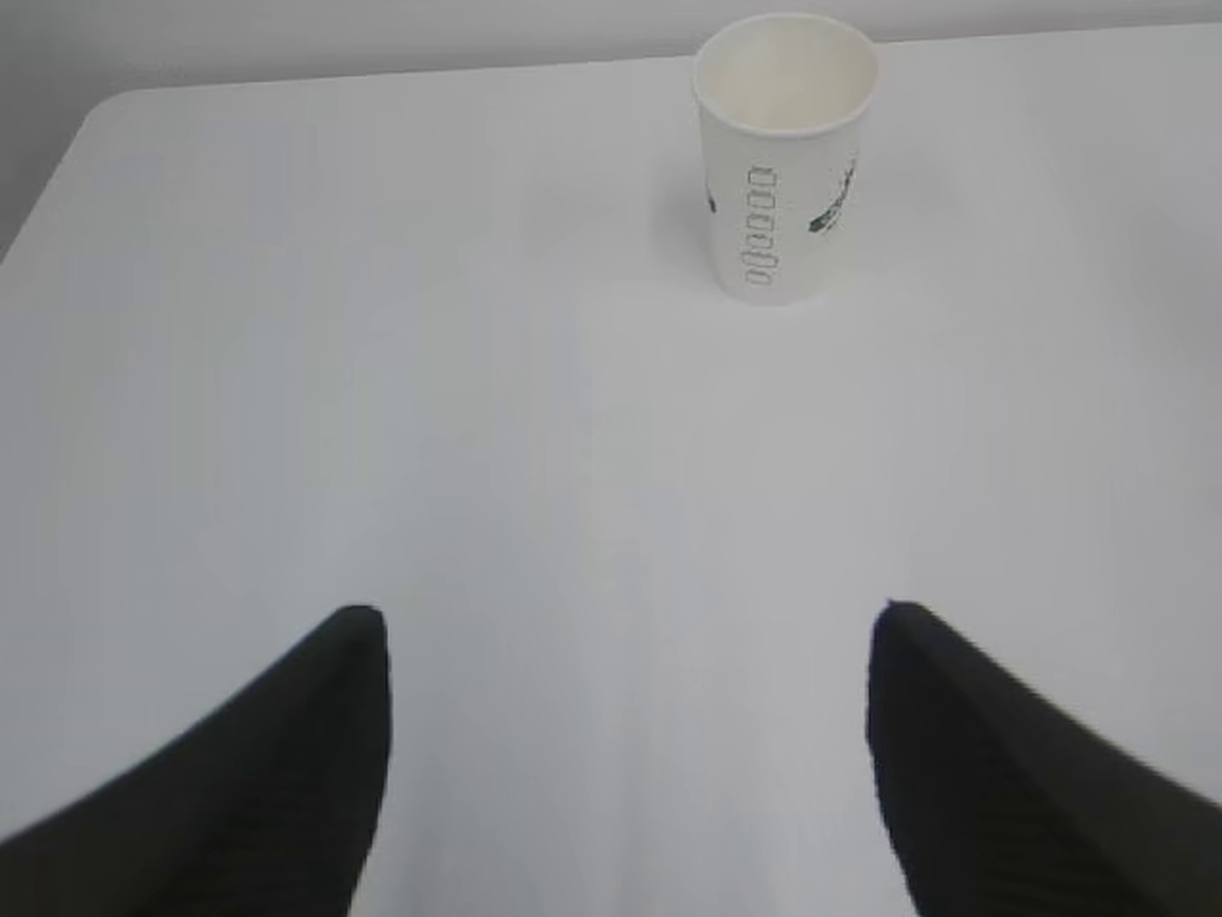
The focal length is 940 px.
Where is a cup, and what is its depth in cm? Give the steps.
Location: (783, 155)
Endpoints: (701, 158), (858, 158)
Apparent size = 858 - 701 = 157 px
Actual size ≈ 6.9 cm
Depth = focal length · actual size / apparent size = 940 · 6.9 / 157 = 41.3 cm
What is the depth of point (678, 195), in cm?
54.5
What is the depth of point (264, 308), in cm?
51.0
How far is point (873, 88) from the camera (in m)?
0.398
